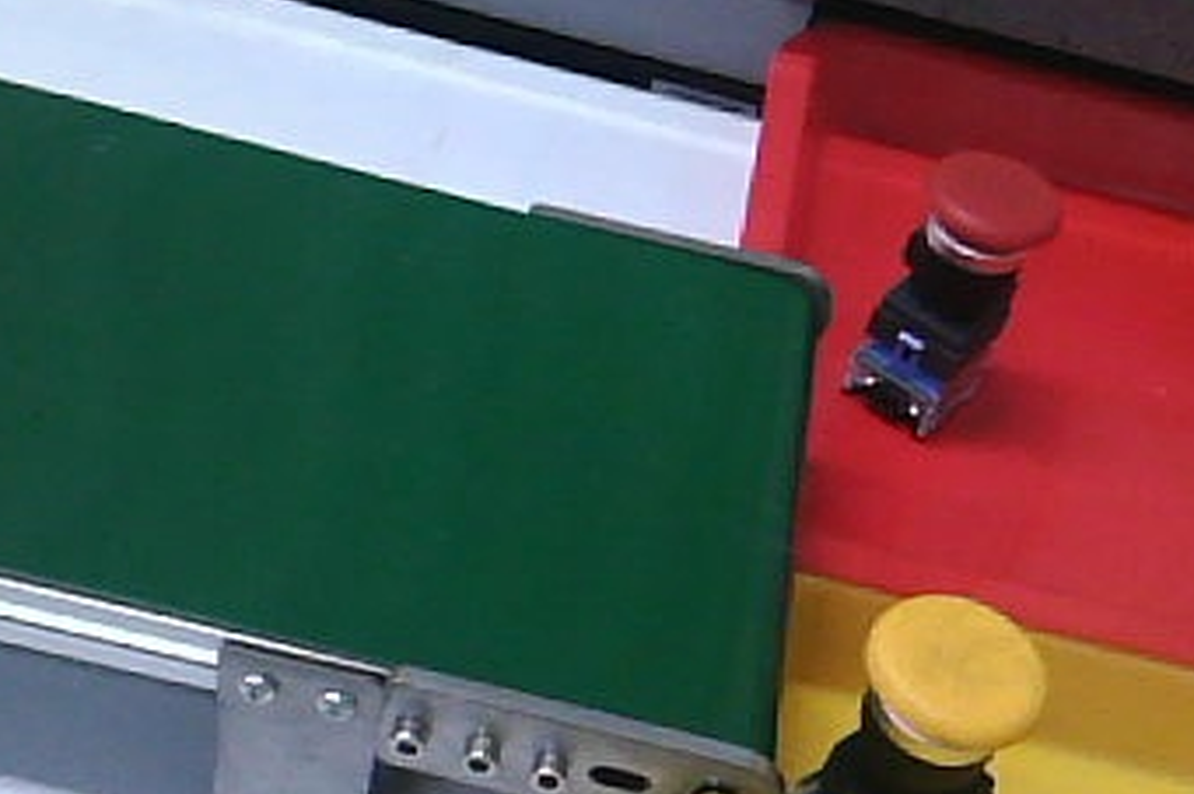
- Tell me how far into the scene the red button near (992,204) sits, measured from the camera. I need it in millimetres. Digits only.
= 458
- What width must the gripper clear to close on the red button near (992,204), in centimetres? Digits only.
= 3.5
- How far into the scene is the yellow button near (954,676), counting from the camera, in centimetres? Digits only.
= 34.8
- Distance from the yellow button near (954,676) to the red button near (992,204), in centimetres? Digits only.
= 16.4
